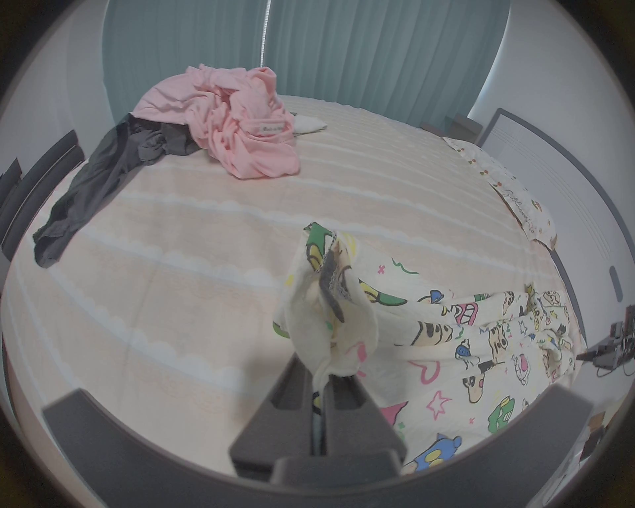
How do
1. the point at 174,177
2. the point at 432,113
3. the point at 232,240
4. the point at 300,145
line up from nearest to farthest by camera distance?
the point at 232,240, the point at 174,177, the point at 300,145, the point at 432,113

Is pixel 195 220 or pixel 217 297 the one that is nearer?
pixel 217 297

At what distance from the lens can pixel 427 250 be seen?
0.189 m

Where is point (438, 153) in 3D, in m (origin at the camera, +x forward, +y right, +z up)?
(0.530, 0.480, 0.399)

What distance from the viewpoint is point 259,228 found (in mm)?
167

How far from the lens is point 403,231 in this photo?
201mm

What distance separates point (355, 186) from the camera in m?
0.239

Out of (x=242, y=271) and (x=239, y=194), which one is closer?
(x=242, y=271)

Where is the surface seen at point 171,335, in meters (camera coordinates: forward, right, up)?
(0.096, -0.108, -0.061)

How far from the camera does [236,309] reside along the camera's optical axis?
0.119 meters

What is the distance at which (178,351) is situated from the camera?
0.300 feet

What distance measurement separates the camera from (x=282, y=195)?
20.1 cm

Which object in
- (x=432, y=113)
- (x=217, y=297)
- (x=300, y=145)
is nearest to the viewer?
(x=217, y=297)

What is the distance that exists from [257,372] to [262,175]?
0.220 metres

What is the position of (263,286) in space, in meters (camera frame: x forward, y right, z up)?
(0.133, -0.043, -0.026)

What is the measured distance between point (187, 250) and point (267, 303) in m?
0.094

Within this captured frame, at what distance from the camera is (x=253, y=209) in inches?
7.09

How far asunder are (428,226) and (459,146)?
92.2cm

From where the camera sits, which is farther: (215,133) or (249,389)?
(215,133)

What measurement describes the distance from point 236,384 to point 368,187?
0.276 m

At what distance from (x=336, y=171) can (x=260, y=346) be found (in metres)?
0.255

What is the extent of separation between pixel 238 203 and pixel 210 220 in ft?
0.122

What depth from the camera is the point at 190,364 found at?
89mm
